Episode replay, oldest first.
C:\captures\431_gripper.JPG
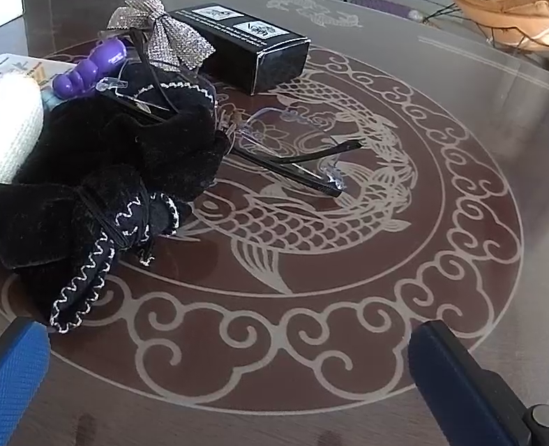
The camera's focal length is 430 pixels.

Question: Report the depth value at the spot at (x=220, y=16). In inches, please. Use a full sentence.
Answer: Seen from the camera, the spot at (x=220, y=16) lies at a depth of 11.8 inches.

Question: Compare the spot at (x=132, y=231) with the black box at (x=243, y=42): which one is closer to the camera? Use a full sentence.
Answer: In this photo, of the spot at (x=132, y=231) and the black box at (x=243, y=42), the one closer to the camera is the spot at (x=132, y=231).

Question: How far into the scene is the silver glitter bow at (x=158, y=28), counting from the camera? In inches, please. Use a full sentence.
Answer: In camera coordinates, the silver glitter bow at (x=158, y=28) has a depth of 9.5 inches.

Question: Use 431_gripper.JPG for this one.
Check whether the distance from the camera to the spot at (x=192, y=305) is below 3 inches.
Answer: No

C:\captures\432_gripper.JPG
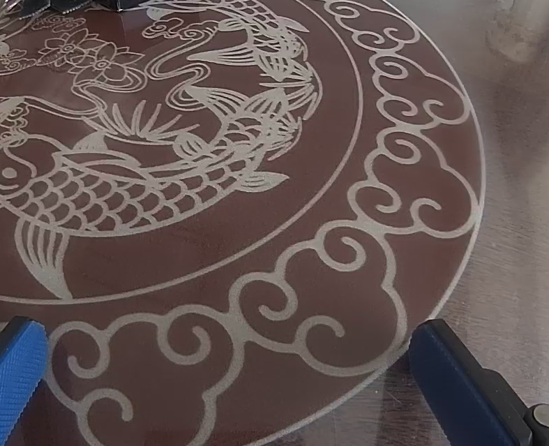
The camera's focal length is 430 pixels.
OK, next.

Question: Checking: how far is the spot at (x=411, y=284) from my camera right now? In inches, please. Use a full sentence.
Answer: The distance from the camera to the spot at (x=411, y=284) is 5.1 inches.

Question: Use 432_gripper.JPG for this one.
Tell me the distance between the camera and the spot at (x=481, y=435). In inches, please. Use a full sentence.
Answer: From the lens, the spot at (x=481, y=435) is about 2.9 inches away.

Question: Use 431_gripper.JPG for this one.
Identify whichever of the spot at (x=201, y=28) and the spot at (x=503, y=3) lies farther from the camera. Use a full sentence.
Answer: Comparing how far the spot at (x=201, y=28) and the spot at (x=503, y=3) are from the camera, the farther is the spot at (x=503, y=3).

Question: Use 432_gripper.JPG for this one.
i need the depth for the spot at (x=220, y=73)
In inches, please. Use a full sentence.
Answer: Looking through the camera, the spot at (x=220, y=73) is about 6.9 inches away.

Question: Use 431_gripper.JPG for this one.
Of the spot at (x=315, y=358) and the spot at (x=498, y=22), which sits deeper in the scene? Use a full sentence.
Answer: Of the two, the spot at (x=315, y=358) and the spot at (x=498, y=22), the farther is the spot at (x=498, y=22).

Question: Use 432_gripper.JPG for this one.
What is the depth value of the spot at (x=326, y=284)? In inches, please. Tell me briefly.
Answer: The spot at (x=326, y=284) is at a depth of 5.0 inches.

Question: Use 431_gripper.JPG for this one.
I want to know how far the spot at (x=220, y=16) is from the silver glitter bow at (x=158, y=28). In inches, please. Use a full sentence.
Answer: The distance from the spot at (x=220, y=16) to the silver glitter bow at (x=158, y=28) is 3.0 inches.

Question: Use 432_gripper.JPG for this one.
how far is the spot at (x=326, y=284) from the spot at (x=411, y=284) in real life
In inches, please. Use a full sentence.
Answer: The real-world distance between the spot at (x=411, y=284) and the spot at (x=326, y=284) is approximately 1.1 inches.

